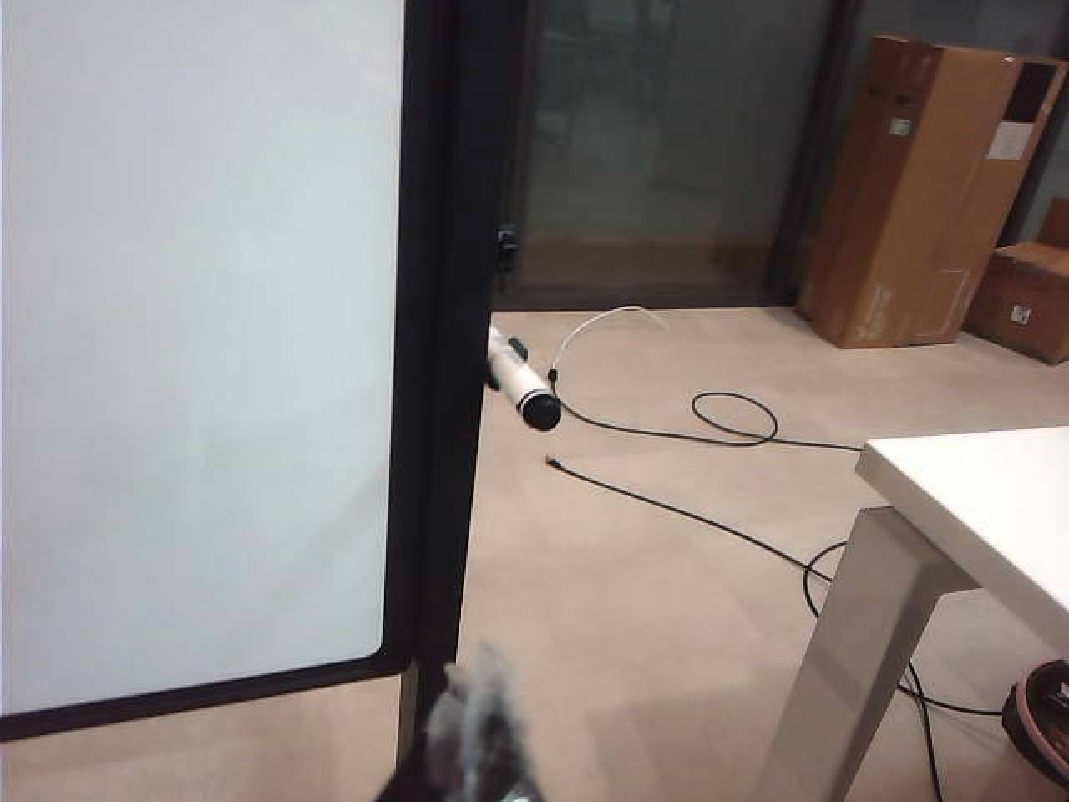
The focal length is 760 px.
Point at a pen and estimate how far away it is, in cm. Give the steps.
Pixel: (525, 385)
Edges: (500, 391), (533, 369)
Apparent size = √((533 − 500)² + (391 − 369)²) = 40 px
Real size ≈ 1.6 cm
Depth = focal length × real size / apparent size = 760 × 1.6 / 40 = 30.4 cm
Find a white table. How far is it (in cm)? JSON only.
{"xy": [986, 493], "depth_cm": 44.9}
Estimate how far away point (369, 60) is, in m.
0.256
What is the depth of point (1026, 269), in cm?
280.7
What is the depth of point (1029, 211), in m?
2.993
